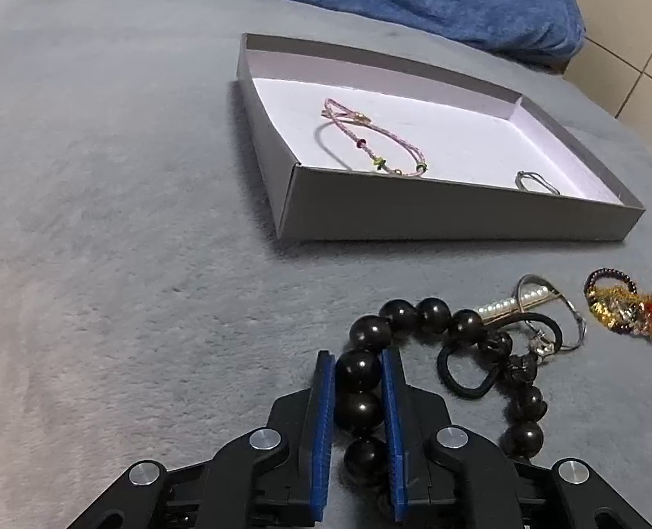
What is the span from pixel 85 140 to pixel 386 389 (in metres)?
0.199

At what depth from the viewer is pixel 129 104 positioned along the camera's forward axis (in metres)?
0.219

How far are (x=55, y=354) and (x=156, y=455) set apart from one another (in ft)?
0.157

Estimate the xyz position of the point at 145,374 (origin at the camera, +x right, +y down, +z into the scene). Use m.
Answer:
(-0.056, 0.033, 0.111)

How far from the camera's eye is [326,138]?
9.26 inches

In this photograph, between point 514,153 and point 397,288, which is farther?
point 514,153

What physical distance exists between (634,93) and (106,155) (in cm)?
171.3

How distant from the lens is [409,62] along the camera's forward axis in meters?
0.305

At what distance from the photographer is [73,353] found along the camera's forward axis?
0.351ft

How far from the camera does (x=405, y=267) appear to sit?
0.570 feet

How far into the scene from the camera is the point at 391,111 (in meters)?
0.296

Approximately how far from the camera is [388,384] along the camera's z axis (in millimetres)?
99

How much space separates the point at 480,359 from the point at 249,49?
0.257 m

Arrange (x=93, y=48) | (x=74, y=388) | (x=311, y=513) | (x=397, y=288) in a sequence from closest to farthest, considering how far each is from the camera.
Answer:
(x=311, y=513), (x=74, y=388), (x=397, y=288), (x=93, y=48)

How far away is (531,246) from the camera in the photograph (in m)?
0.215

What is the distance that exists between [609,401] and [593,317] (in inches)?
2.20

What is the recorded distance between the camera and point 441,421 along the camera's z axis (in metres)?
0.085

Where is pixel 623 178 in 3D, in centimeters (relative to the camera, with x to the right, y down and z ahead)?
(39.0, -11.6, 40.9)

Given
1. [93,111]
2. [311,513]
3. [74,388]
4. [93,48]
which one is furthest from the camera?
[93,48]

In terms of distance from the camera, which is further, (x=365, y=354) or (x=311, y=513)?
(x=365, y=354)

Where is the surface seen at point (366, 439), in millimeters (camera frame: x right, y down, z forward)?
(11, 49, 104)

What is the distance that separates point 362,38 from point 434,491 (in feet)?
1.820

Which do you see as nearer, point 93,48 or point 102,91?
point 102,91
